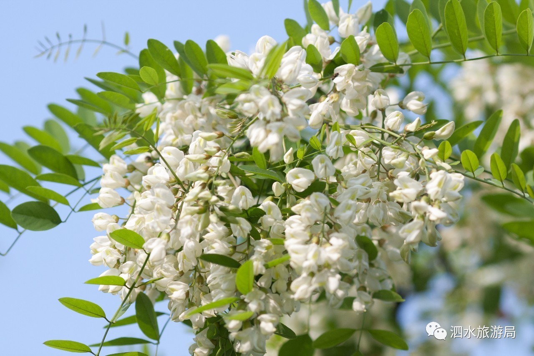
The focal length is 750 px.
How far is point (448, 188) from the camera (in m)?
0.38
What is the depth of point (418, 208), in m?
0.38
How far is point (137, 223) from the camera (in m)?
0.42
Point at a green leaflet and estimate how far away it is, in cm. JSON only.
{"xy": [511, 144], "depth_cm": 48.3}
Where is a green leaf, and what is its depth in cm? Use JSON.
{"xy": [123, 342], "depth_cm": 46.9}
